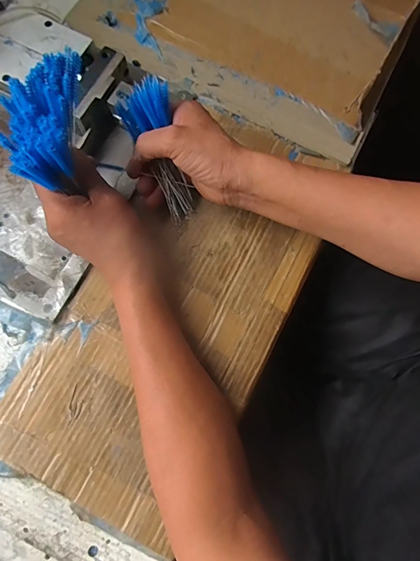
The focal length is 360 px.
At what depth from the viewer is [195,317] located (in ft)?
1.259

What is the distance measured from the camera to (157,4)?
1.573 feet

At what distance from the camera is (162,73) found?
45.4cm

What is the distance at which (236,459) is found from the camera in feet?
1.027

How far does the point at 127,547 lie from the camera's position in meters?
0.338

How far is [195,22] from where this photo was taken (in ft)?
1.561

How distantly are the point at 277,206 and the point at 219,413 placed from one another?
0.197 meters

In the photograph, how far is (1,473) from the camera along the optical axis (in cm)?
34.6

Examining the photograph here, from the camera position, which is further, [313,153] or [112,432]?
[313,153]

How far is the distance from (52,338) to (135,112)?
9.52 inches

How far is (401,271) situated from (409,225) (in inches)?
1.91

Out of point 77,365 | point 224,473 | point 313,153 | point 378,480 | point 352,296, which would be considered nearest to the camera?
point 378,480

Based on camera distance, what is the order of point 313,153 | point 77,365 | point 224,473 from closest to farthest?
point 224,473, point 77,365, point 313,153

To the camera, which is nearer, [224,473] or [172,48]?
[224,473]

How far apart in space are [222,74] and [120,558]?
1.773 ft

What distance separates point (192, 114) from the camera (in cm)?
33.8

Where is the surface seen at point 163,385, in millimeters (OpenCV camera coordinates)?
(-40, 91, 312)

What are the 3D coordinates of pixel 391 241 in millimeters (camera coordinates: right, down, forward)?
(152, -33, 303)

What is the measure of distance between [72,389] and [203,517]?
176 mm

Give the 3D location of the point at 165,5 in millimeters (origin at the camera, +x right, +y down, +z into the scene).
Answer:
(-58, -365, 480)

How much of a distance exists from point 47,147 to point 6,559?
0.367 metres

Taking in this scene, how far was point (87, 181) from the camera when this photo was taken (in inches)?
13.45

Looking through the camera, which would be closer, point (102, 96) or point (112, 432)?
point (112, 432)
